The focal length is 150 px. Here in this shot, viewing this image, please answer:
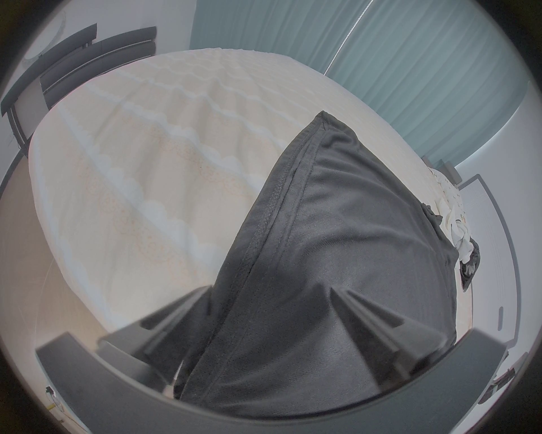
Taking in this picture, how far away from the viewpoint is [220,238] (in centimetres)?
10.3

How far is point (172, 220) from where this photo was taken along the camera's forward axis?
0.307ft

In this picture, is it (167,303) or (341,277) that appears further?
(341,277)

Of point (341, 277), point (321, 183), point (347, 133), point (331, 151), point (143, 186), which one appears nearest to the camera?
point (143, 186)

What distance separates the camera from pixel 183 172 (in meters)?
0.11

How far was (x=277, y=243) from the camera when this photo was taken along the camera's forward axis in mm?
108

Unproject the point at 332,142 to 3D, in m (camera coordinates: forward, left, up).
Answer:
(0.204, -0.098, 0.117)

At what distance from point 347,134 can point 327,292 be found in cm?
27.4

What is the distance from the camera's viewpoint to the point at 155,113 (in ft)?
0.41

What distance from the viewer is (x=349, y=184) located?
0.17 m

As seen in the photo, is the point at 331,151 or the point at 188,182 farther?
the point at 331,151

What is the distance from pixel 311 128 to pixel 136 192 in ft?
0.77

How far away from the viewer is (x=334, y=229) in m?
0.13

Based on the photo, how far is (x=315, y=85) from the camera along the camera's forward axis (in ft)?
1.38

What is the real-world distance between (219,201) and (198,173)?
3.3 cm

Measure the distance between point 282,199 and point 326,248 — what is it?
5.8 centimetres

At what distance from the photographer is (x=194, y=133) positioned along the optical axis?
0.430 ft

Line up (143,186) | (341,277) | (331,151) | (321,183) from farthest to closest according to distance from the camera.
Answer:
1. (331,151)
2. (321,183)
3. (341,277)
4. (143,186)

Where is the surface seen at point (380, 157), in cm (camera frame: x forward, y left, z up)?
(29.9, -27.9, 15.0)

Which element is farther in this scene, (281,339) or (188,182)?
(188,182)

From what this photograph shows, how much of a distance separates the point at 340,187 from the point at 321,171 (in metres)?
0.03

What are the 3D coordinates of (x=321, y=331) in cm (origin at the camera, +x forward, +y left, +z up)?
(9.1, -3.9, -8.7)

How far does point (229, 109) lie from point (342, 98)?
606mm
